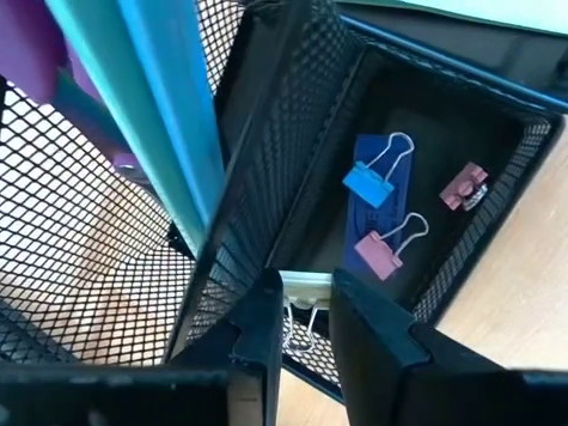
Pulling the small pale binder clip at (380, 257) to centre it in the picture: is the trailing edge its left or right side?
Answer: right
A card covers exactly one half of the image, right or left. Which half must it be if the small pale binder clip at (380, 257) is hidden?
Answer: right
